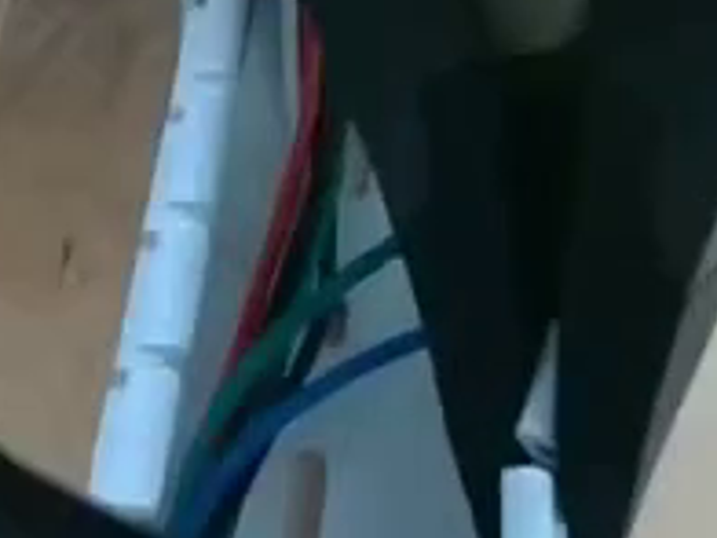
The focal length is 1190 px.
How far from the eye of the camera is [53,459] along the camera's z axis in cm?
13.9

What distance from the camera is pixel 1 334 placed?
14.3 centimetres

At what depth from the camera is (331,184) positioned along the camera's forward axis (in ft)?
0.486

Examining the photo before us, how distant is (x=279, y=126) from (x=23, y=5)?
4.2cm

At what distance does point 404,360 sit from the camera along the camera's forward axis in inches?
5.96

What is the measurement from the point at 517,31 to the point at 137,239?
0.060 metres

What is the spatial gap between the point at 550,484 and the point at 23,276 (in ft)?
0.228

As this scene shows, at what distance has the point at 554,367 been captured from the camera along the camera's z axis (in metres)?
0.120

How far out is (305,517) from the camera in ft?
0.474

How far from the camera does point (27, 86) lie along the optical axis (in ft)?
0.519

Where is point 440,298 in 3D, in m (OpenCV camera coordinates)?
(0.008, 0.003, 0.124)

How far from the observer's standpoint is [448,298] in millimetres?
123

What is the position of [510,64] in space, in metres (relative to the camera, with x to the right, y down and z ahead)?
(0.014, -0.019, 0.115)

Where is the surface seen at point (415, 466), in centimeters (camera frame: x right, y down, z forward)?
(0.7, 2.5, 14.9)

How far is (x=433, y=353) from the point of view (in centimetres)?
12.5
